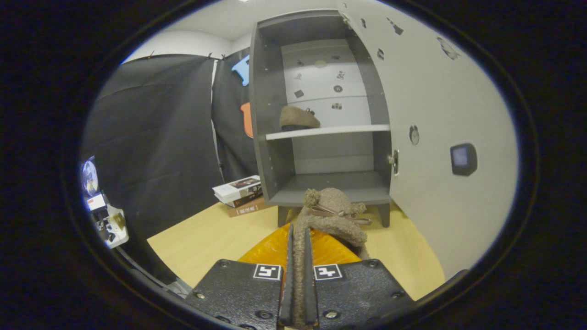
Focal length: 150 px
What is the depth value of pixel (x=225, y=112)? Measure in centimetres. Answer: Maybe 89 centimetres.
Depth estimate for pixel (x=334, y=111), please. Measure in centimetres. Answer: I'd say 56 centimetres.
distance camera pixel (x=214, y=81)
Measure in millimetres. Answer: It's 849 millimetres away.
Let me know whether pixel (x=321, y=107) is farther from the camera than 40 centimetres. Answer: yes
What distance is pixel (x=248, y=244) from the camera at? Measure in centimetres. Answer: Pixel (x=248, y=244) sits about 36 centimetres away.
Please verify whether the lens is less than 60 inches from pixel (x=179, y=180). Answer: yes
